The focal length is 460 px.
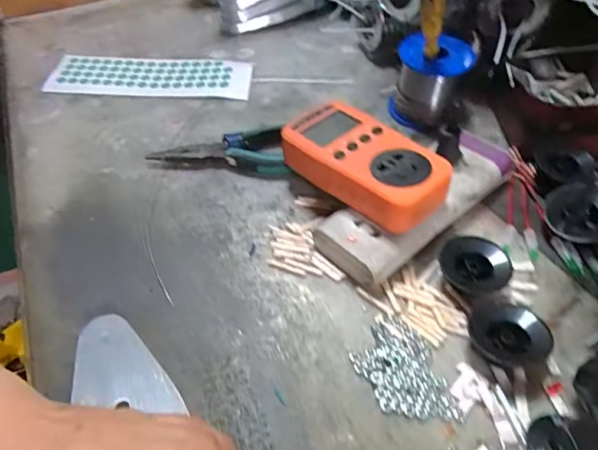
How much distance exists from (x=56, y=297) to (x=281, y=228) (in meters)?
0.176

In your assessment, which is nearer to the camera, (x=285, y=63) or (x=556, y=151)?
(x=556, y=151)

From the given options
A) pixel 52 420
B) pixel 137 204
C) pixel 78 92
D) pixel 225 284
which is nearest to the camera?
pixel 52 420

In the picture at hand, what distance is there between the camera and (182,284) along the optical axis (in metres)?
0.340

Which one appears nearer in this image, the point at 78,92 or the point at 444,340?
the point at 444,340

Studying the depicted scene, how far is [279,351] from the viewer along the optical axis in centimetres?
30.7

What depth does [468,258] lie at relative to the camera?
33.7 centimetres

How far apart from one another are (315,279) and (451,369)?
0.110m

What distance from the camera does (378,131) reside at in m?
0.359

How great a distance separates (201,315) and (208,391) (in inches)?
2.21

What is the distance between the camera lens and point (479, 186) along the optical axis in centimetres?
37.0

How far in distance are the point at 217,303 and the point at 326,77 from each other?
293mm

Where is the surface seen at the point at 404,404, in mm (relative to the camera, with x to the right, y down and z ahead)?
(65, 111, 286)

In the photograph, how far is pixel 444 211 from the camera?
350 mm

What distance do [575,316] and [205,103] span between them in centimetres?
37.6

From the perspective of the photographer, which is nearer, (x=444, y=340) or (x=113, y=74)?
(x=444, y=340)

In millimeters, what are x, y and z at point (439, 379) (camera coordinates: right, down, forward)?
(89, 98, 296)

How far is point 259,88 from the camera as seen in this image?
1.606 feet

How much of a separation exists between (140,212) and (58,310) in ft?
0.337

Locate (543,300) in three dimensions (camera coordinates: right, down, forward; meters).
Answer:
(0.174, 0.054, 0.336)

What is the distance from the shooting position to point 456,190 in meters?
0.359

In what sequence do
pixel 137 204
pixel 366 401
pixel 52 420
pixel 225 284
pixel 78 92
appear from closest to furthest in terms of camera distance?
1. pixel 52 420
2. pixel 366 401
3. pixel 225 284
4. pixel 137 204
5. pixel 78 92

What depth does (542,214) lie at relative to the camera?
0.378m
